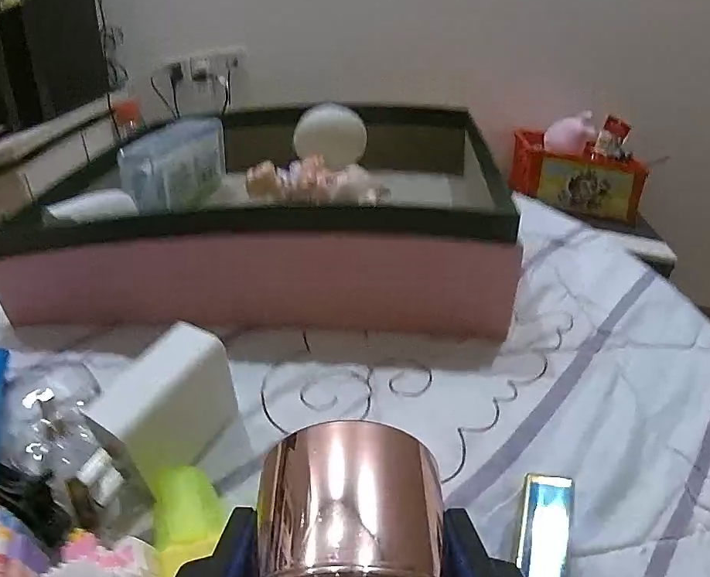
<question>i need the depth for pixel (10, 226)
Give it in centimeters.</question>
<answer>23.2 centimeters</answer>
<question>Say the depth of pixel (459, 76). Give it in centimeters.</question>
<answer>117.7 centimeters</answer>
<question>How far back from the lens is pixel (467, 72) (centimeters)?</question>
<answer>116.9 centimeters</answer>
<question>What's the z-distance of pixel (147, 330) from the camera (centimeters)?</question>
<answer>21.6 centimeters</answer>
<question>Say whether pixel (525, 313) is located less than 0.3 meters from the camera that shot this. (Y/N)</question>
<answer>Y</answer>
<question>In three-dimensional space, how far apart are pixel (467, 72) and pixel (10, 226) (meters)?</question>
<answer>1.192 meters</answer>
